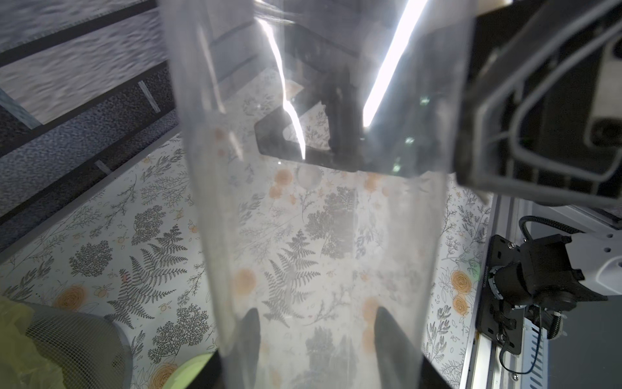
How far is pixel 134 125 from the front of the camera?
468 mm

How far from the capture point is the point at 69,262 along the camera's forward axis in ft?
1.18

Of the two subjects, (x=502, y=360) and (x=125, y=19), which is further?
(x=125, y=19)

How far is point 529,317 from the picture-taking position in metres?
0.38

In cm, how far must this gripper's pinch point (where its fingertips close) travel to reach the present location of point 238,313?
27.7

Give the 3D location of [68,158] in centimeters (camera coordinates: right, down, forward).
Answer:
(-44.8, -5.9, 39.7)

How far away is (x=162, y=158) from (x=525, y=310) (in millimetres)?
761

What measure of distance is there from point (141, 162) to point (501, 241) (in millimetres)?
781

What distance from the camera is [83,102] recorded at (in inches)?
14.91

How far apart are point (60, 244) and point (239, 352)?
50.9cm

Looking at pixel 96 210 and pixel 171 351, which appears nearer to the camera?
pixel 171 351

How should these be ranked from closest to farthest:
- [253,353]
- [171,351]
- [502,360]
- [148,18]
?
1. [253,353]
2. [171,351]
3. [502,360]
4. [148,18]

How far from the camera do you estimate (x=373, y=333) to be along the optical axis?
0.957ft

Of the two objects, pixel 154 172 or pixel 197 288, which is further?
pixel 154 172

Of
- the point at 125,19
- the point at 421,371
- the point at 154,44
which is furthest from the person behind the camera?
the point at 154,44

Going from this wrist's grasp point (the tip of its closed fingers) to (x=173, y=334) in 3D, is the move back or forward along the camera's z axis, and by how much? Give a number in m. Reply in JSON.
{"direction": "forward", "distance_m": 0.235}

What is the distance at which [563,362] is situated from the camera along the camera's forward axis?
0.35 m

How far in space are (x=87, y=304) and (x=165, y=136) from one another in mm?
340

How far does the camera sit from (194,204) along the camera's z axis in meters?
0.43

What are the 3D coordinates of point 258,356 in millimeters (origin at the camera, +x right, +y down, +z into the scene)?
(-71, 193, 275)

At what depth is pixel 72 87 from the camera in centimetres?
35.8

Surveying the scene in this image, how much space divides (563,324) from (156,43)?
34.97 inches

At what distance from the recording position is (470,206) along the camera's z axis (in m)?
0.51

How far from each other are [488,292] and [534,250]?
10.8 cm

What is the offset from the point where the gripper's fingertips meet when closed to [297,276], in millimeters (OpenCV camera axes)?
(-23, 55, 202)

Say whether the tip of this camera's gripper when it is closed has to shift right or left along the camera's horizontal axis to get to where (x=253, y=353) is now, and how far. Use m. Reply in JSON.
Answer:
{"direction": "left", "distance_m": 0.082}

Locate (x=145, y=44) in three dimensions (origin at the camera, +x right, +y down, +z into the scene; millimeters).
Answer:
(-324, -267, 417)
